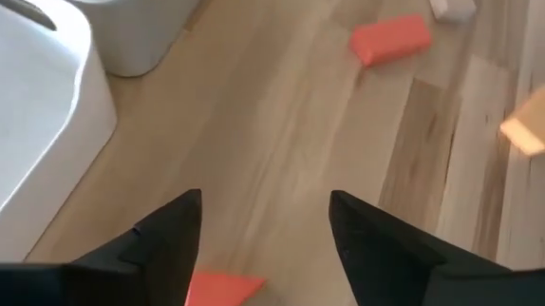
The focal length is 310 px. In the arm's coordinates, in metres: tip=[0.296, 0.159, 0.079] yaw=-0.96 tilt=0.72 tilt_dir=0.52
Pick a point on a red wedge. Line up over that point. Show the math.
Red wedge: pixel (220, 289)
Spot straight below the gripper: (248, 234)
Error right in the picture ≈ -0.017 m
Error up in the picture ≈ -0.031 m
Picture right, in the arm's axes = (cos(yaw), sin(yaw)) = (cos(-0.96), sin(-0.96)) = (0.574, -0.819)
Picture up, in the arm's axes = (-sin(yaw), cos(yaw)) = (0.819, 0.574)
Move = error right · picture right + error up · picture up = -0.017 · (0.574, -0.819) + (-0.031) · (0.819, 0.574) = (-0.035, -0.004) m
Goal = tip + move = (0.296, 0.159) + (-0.035, -0.004) = (0.261, 0.155) m
Length of the move = √((-0.035)² + (-0.004)²) = 0.035 m
Already lined up (within 0.02 m)? 0.035 ≥ 0.02, so no
